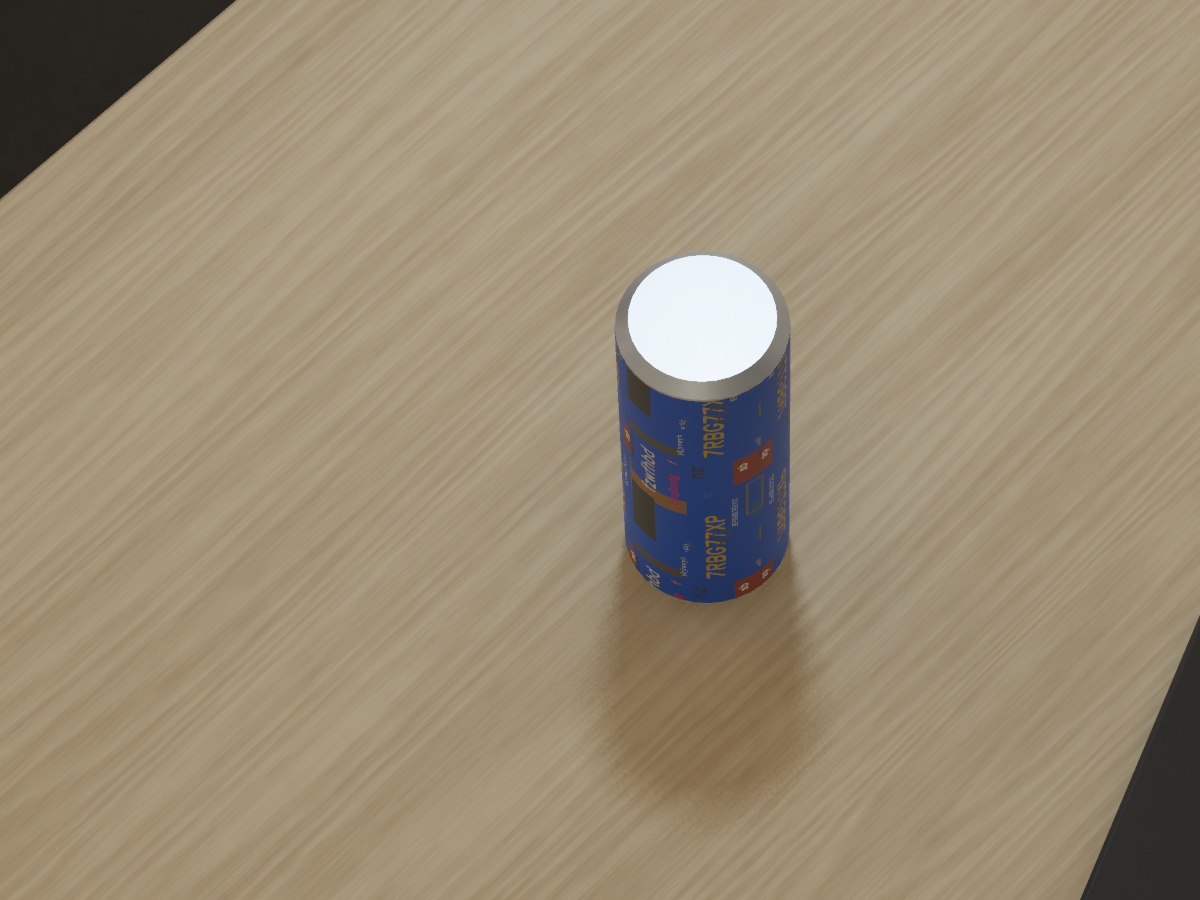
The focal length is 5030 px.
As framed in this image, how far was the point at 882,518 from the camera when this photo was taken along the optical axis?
1.633 m

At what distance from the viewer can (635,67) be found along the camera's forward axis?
1.727m

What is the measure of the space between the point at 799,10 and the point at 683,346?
0.854 feet

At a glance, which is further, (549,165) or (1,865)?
(549,165)

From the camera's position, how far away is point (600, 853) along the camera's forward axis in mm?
1574

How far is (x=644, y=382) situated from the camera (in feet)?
4.954

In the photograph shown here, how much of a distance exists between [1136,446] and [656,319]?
0.207 m

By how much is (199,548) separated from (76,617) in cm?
4.6

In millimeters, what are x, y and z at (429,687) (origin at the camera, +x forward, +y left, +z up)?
(1606, 54, -76)

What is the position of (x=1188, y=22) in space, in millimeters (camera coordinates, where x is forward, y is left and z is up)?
(1730, -202, 147)

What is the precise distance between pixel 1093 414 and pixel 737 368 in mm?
189

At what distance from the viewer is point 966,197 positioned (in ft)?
5.563

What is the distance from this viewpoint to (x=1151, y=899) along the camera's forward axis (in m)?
1.551

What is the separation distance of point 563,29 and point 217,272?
0.151 metres

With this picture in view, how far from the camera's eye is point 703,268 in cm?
152.5

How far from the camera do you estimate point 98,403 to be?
1664mm

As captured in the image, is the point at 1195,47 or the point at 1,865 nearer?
the point at 1,865

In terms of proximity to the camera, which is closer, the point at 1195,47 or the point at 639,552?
the point at 639,552

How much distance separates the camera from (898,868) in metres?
1.568

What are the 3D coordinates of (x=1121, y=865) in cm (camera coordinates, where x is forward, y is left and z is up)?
(155.7, -16.1, -12.9)

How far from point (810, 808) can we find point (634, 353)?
0.167m
